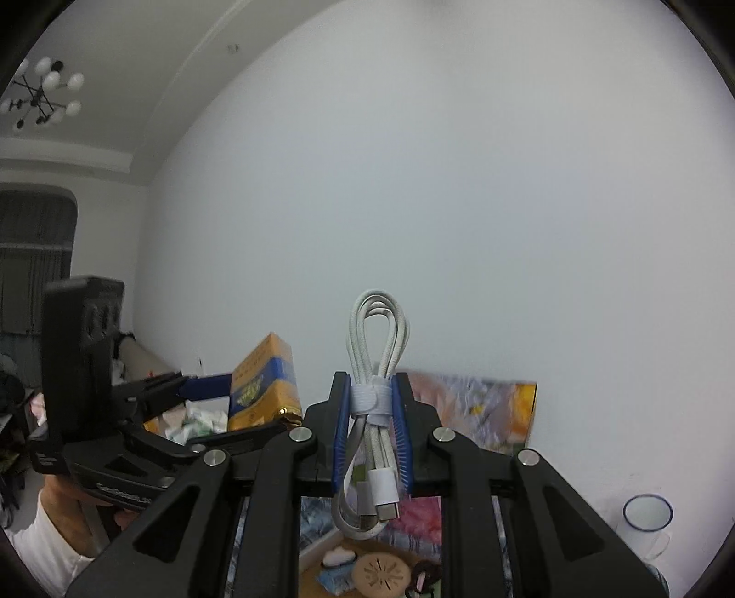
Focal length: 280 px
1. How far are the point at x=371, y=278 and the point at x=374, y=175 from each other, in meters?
0.233 meters.
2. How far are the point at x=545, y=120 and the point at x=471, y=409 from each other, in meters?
0.541 meters.
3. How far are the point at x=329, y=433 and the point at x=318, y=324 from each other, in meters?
0.575 meters.
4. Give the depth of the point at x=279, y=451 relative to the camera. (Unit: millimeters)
72 millimeters.
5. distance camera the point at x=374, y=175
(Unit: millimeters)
579 millimeters.
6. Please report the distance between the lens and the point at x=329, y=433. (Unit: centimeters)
8.3 centimeters.
